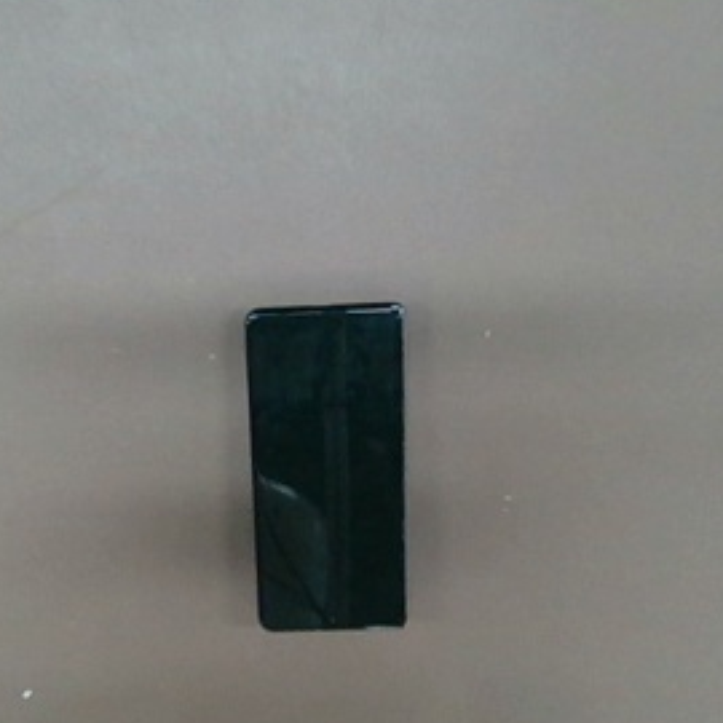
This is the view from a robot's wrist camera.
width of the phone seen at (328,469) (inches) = 3
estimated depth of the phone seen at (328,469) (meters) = 0.48
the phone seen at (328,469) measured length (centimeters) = 16
